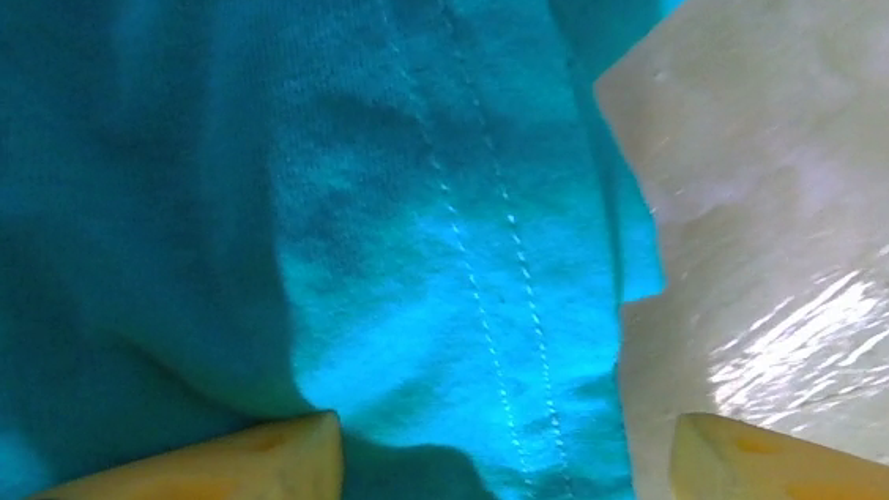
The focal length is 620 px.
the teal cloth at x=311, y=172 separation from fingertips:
4.7 centimetres
